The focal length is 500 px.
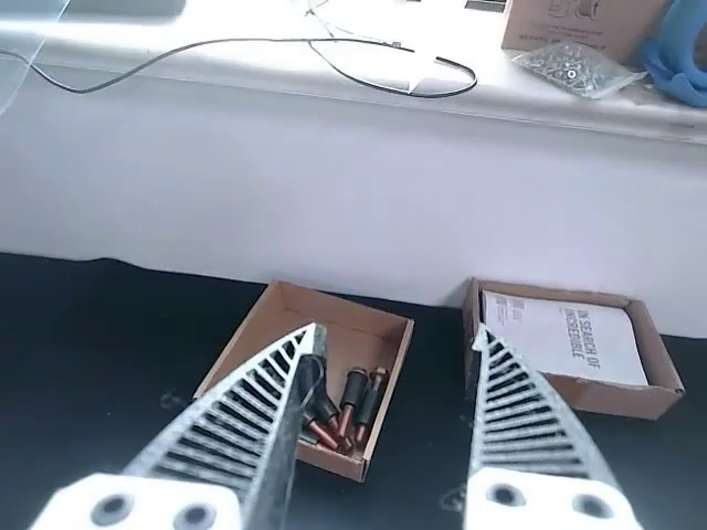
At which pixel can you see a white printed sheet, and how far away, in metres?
[569, 337], 0.488 metres

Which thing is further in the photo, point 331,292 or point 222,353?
point 331,292

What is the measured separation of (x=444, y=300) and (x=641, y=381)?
0.201 meters

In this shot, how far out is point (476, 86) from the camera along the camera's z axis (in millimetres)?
351

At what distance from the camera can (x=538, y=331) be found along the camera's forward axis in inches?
19.36

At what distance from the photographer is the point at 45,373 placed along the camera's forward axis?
0.479 metres

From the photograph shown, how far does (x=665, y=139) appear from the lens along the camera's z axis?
15.13 inches

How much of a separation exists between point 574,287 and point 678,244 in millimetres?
102

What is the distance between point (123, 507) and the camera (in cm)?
7.4

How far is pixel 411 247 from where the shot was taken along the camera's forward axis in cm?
52.2

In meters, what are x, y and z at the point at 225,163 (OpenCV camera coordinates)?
(-0.116, -0.089, 0.478)

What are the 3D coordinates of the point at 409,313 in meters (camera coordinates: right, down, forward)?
(0.068, 0.062, 0.558)

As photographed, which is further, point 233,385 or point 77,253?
point 77,253

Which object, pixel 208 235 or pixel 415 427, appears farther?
pixel 208 235

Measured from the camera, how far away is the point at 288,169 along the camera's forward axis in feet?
1.557

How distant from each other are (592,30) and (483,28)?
9.2 centimetres

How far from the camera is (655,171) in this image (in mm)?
438

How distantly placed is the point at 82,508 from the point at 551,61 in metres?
0.381
